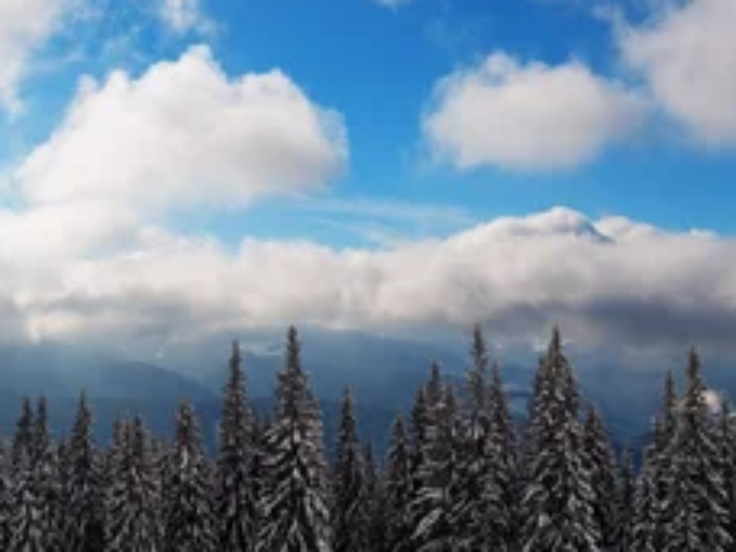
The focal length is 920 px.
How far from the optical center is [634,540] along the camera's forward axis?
4522 cm

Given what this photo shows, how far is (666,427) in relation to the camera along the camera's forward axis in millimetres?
44315

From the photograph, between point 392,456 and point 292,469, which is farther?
point 392,456

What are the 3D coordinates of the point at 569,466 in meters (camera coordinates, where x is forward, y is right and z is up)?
(41.02, 7.92, -7.94)

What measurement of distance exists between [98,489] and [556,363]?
1040 inches

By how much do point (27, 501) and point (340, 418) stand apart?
726 inches

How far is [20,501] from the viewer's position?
1876 inches

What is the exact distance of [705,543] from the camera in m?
41.9

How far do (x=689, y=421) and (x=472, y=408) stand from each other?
340 inches

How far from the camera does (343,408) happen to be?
174 ft

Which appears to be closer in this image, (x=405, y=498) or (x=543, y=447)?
(x=543, y=447)

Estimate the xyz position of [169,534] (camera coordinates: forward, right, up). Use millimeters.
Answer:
(44956, -9872, -12964)

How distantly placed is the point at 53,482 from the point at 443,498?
2246 cm

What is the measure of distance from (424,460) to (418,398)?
6.59m

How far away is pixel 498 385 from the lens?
45.5m

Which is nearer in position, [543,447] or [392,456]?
[543,447]

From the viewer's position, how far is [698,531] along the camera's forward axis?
4190 cm

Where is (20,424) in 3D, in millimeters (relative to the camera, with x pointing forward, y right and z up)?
(52345, -20670, -9010)

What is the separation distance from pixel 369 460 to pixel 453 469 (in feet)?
48.2

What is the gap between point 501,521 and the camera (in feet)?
140

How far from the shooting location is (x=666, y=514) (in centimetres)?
4274
